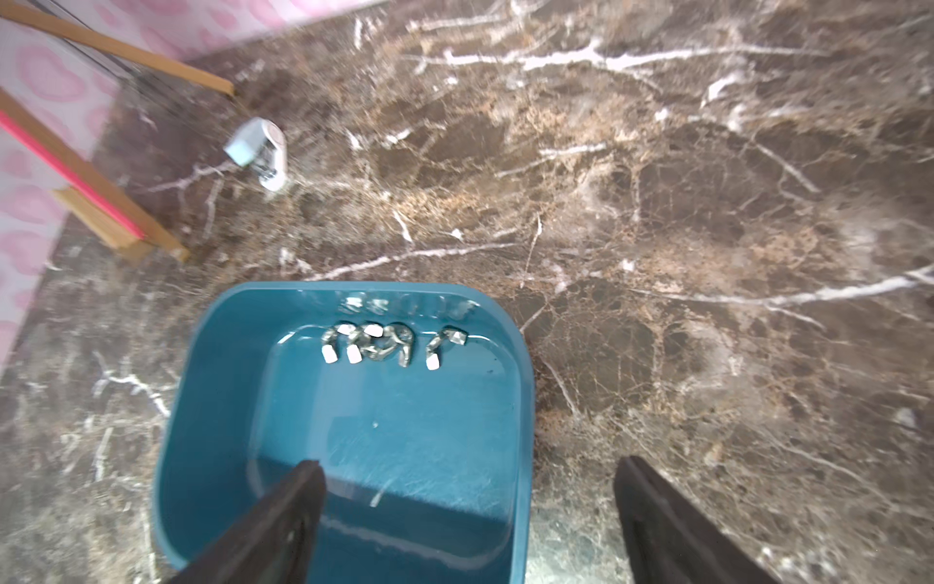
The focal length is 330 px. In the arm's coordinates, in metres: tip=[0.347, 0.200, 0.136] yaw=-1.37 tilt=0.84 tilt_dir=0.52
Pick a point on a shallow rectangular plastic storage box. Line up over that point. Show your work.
Shallow rectangular plastic storage box: at (420, 439)
Where the gripper would land: (529, 442)
Gap right in the picture ~ -0.076 m
Gap up in the picture ~ 0.000 m
Picture right, in the arm's axes = (cos(yaw), sin(yaw)) = (cos(-1.37), sin(-1.37)) = (0.199, -0.980)
Picture up, in the arm's axes = (-sin(yaw), cos(yaw)) = (0.980, 0.199)
Move = gap right * picture right + gap up * picture up = -0.076 * (0.199, -0.980) + 0.000 * (0.980, 0.199) = (-0.015, 0.074) m
Target = tip + move = (0.347, 0.200) + (-0.015, 0.074) = (0.332, 0.274) m
Length of the move = sqrt((-0.015)**2 + 0.074**2) = 0.076 m
Lined up before the move (within 0.02 m)? 0.076 >= 0.02, so no
